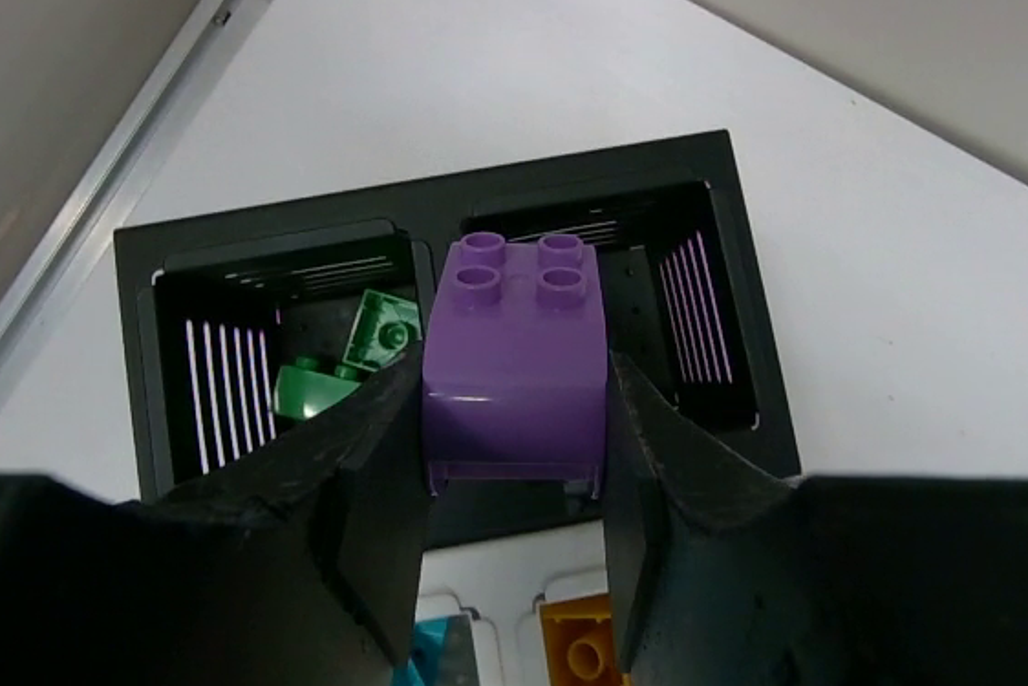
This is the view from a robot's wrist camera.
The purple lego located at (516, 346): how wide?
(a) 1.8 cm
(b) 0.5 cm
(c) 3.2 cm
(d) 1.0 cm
c
